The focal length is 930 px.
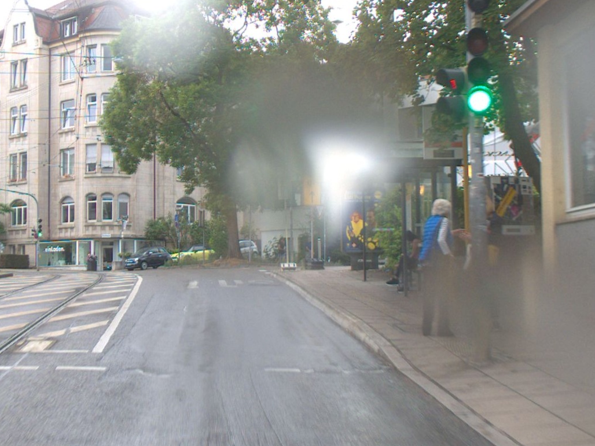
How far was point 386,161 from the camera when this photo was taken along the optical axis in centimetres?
1753

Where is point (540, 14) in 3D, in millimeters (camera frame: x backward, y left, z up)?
(-13313, -3362, 2774)

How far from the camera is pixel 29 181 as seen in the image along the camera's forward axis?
74.1 metres

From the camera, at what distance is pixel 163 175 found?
73.3m

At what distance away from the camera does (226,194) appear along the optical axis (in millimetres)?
48585

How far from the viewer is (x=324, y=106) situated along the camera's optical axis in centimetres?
5258

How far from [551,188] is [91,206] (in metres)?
67.1

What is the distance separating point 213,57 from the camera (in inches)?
1839

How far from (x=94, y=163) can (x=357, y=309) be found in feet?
194

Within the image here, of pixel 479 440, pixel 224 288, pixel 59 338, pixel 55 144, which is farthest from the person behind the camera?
pixel 55 144

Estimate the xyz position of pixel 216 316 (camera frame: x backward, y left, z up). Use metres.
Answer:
(-14.70, 1.28, -1.41)

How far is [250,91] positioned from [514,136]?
95.6 ft

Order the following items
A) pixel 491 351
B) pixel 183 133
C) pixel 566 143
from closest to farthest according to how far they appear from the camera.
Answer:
pixel 491 351, pixel 566 143, pixel 183 133

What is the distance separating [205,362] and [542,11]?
22.1 feet

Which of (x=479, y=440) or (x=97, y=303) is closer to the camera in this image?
(x=479, y=440)

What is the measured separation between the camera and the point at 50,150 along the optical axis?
74.2m

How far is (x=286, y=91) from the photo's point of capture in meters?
45.5

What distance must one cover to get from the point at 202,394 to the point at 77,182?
65.8m

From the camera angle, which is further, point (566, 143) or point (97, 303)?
point (97, 303)

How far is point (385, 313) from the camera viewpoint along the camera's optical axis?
46.3ft

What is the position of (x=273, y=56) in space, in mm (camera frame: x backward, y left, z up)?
(-45970, 1196, 7788)

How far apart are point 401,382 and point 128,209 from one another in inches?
2318
